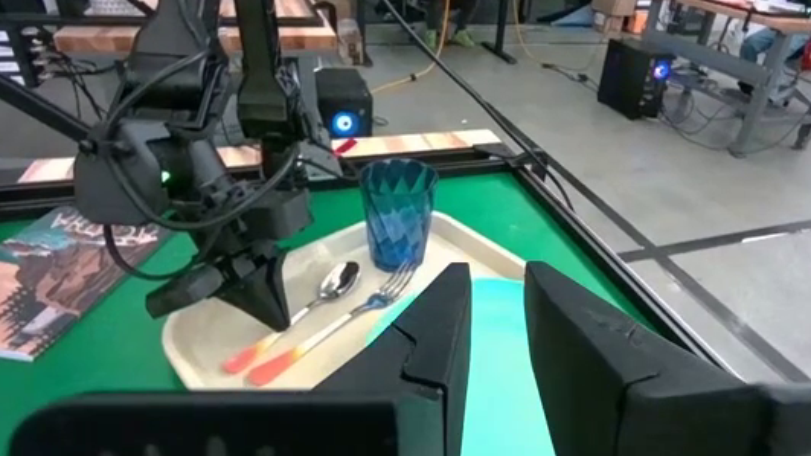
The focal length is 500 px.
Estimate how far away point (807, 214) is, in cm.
260.8
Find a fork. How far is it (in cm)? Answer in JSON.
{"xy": [383, 298], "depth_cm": 55.0}
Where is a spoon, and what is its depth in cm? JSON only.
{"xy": [339, 281], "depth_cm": 56.2}
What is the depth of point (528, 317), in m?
0.102
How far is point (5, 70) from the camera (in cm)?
148.6
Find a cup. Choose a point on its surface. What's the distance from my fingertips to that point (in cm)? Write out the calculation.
Where the fingertips would meet: at (508, 290), depth ≈ 10.9 cm
Cup: at (397, 182), depth ≈ 59.0 cm
Ahead = object depth − fingertip depth = 59.0 − 10.9 = 48.1 cm
Right of the fingertips ≈ -8.4 cm
Down from the fingertips ≈ -4.6 cm
Distance = √(ahead² + right² + down²) = √(48.1² + (-8.4)² + (-4.6)²) = 49.0 cm
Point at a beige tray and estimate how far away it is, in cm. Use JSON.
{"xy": [211, 330], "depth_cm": 49.1}
